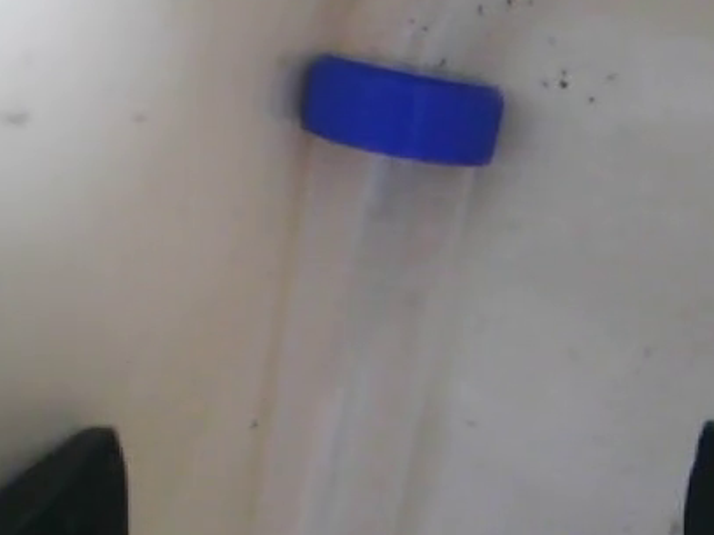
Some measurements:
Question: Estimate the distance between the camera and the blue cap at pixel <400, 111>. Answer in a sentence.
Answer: Its depth is about 131 millimeters.

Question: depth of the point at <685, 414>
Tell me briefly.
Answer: About 144 millimeters from the camera.

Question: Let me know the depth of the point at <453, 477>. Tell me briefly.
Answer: About 164 millimeters from the camera.

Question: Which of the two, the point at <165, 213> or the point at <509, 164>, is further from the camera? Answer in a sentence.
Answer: The point at <509, 164> is deeper.

